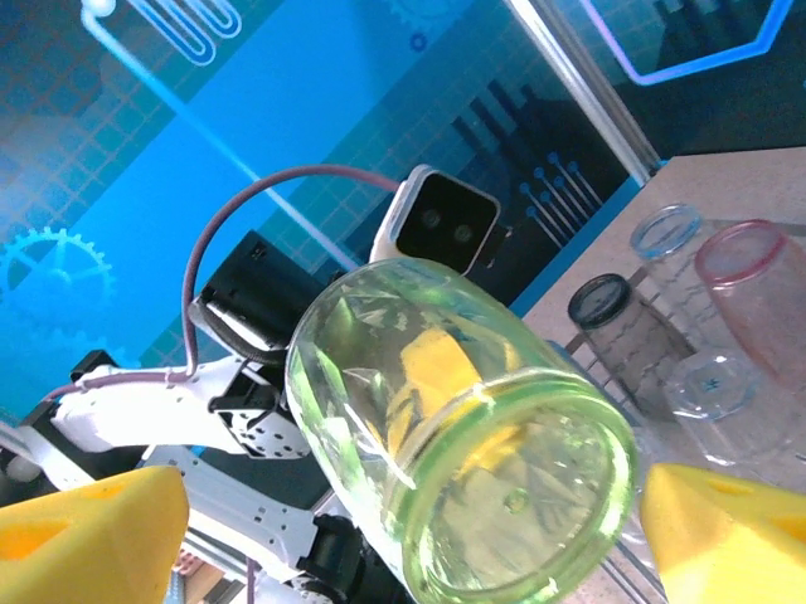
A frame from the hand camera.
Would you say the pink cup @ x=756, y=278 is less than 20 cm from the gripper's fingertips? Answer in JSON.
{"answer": false}
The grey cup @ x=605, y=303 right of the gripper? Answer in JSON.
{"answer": true}
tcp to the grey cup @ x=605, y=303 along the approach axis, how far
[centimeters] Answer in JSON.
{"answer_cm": 32.5}
